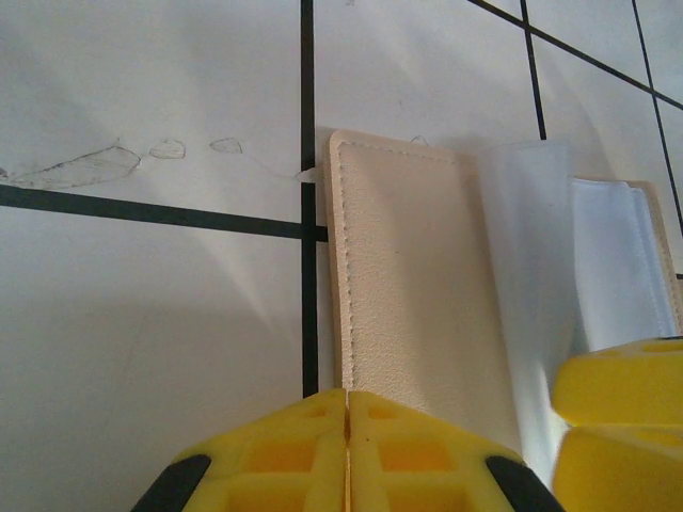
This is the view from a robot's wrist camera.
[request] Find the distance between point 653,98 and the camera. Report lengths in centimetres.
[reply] about 21.8 centimetres
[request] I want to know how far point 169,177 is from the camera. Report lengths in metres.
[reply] about 0.089 metres
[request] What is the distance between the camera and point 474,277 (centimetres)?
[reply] about 12.5 centimetres
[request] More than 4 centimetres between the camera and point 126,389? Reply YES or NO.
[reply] YES
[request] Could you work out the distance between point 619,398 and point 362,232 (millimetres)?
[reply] about 79 millimetres
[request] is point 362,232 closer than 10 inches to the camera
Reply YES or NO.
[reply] YES
